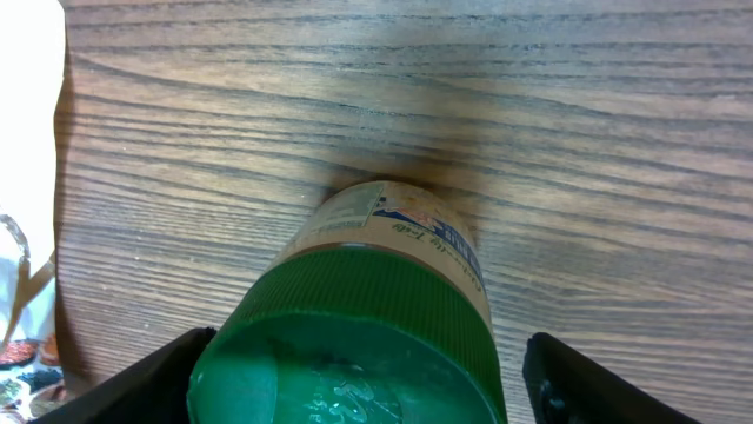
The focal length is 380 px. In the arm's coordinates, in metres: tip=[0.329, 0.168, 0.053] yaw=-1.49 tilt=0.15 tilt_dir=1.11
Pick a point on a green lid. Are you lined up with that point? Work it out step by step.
Green lid: pixel (351, 343)
Spot straight below the gripper: (394, 247)
Offset right in the image ≈ 0.000 m
Offset up in the image ≈ 0.020 m (measured parallel to the ground, though from here the point appears below the landing spot)
Image right, in the arm's axes = (cos(yaw), sin(yaw)) = (cos(-1.49), sin(-1.49)) = (0.081, -0.997)
Image up, in the arm's axes = (-sin(yaw), cos(yaw)) = (0.997, 0.081)
Move = offset right × image right + offset up × image up = 0.000 × (0.081, -0.997) + 0.020 × (0.997, 0.081) = (0.020, 0.002) m
Goal = tip + move = (0.329, 0.168) + (0.020, 0.002) = (0.349, 0.170) m
Length of the move = √(0.020² + 0.002²) = 0.02010 m
Lined up (within 0.02 m)? 0.02010 ≥ 0.02, so no
